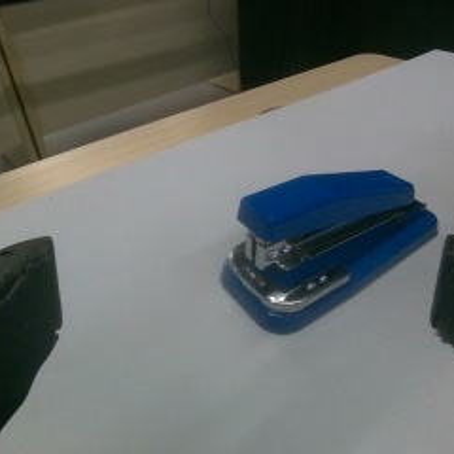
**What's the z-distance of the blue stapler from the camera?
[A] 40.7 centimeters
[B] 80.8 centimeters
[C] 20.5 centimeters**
[C]

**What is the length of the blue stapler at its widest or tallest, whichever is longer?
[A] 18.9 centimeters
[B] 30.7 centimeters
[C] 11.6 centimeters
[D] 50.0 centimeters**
[C]

